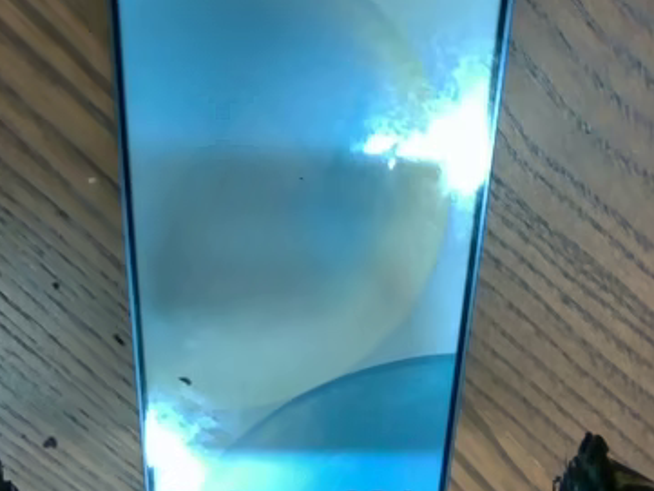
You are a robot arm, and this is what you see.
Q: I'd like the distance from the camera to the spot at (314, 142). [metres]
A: 0.118 metres
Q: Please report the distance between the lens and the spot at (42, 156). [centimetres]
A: 12.3 centimetres
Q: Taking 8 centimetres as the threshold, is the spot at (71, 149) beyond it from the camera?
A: Yes
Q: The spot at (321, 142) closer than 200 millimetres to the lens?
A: Yes
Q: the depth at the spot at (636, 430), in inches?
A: 6.3 inches
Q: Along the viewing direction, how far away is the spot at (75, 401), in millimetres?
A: 141 millimetres
